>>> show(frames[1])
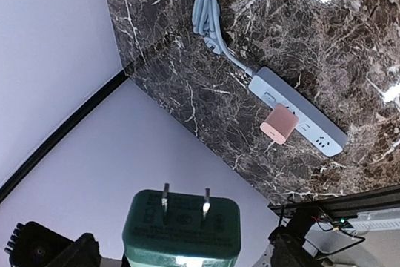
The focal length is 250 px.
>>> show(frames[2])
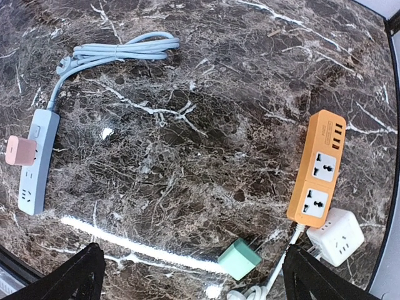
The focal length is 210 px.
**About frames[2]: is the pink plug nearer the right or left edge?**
left

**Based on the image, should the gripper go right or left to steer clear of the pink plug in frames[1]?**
left

